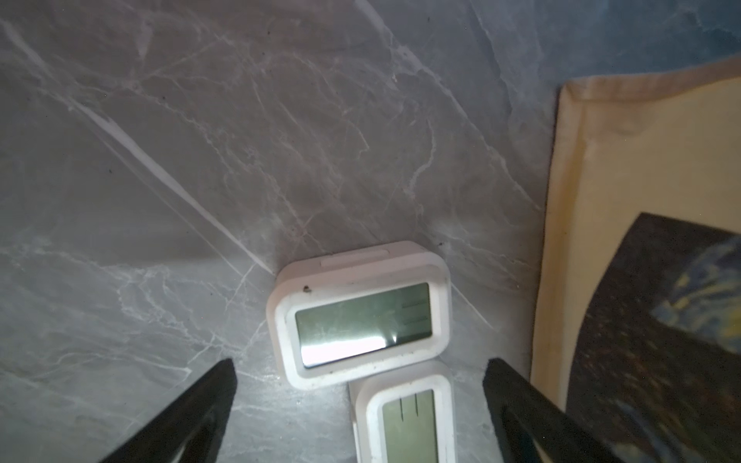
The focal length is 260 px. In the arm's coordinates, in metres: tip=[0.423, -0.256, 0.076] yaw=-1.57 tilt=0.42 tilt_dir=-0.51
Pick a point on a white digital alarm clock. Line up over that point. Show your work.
White digital alarm clock: pixel (359, 317)
Where the gripper would land: (350, 334)
Error right in the image ≈ 0.004 m
Error up in the image ≈ 0.007 m
Image right, in the arm's axes = (cos(yaw), sin(yaw)) = (cos(-1.57), sin(-1.57)) = (0.001, -1.000)
Image up, in the arm's axes = (-sin(yaw), cos(yaw)) = (1.000, 0.001)
Move = error right * image right + error up * image up = 0.004 * (0.001, -1.000) + 0.007 * (1.000, 0.001) = (0.007, -0.004) m
Goal = tip + move = (0.423, -0.256) + (0.007, -0.004) = (0.430, -0.260) m
Length of the move = sqrt(0.007^2 + (-0.004)^2) = 0.008 m
Lined up before moving (within 0.02 m)? 0.008 < 0.02, so yes
